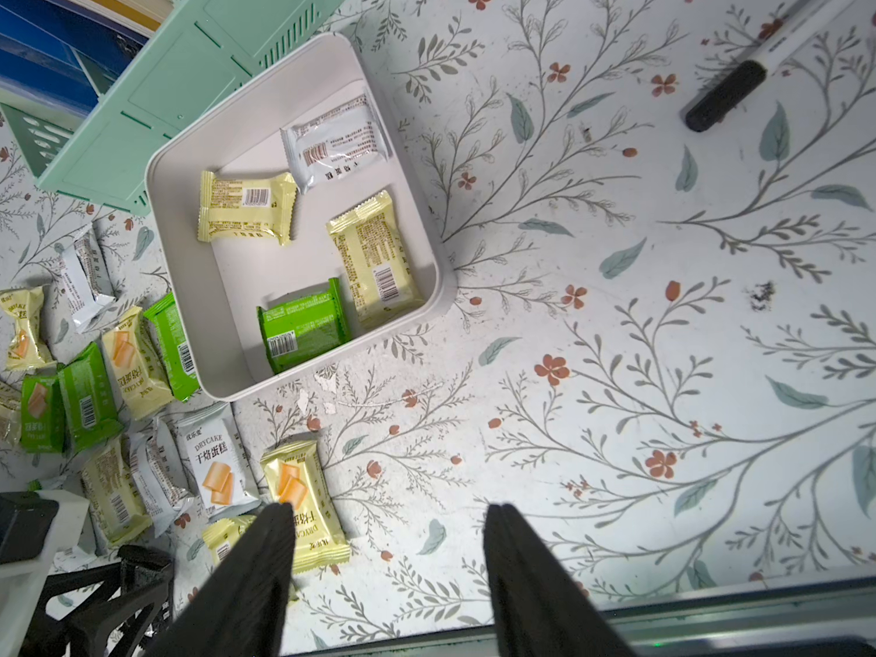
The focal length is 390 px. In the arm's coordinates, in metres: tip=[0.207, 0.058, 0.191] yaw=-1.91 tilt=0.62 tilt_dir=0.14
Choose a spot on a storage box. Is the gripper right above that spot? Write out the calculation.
Storage box: pixel (186, 262)
Where the gripper would land: (479, 401)
Error right in the image: about -0.220 m
Error up in the image: about 0.094 m
Image right, in the arm's axes = (cos(yaw), sin(yaw)) = (cos(-1.91), sin(-1.91)) = (-0.333, -0.943)
Image up, in the arm's axes = (-sin(yaw), cos(yaw)) = (0.943, -0.333)
Move = error right * image right + error up * image up = -0.220 * (-0.333, -0.943) + 0.094 * (0.943, -0.333) = (0.162, 0.176) m
Target = tip + move = (0.207, 0.058) + (0.162, 0.176) = (0.369, 0.234) m
Length of the move = sqrt(0.162^2 + 0.176^2) = 0.239 m
Lined up (within 0.02 m)? 0.239 >= 0.02, so no
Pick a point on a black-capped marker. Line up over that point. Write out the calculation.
Black-capped marker: pixel (727, 94)
Where the gripper would land: (479, 401)
Error right in the image: about 0.144 m
Error up in the image: about 0.171 m
Image right, in the arm's axes = (cos(yaw), sin(yaw)) = (cos(-1.91), sin(-1.91)) = (-0.333, -0.943)
Image up, in the arm's axes = (-sin(yaw), cos(yaw)) = (0.943, -0.333)
Move = error right * image right + error up * image up = 0.144 * (-0.333, -0.943) + 0.171 * (0.943, -0.333) = (0.113, -0.193) m
Target = tip + move = (0.207, 0.058) + (0.113, -0.193) = (0.320, -0.135) m
Length of the move = sqrt(0.113^2 + (-0.193)^2) = 0.224 m
Lined up before moving (within 0.02 m)? 0.224 >= 0.02, so no
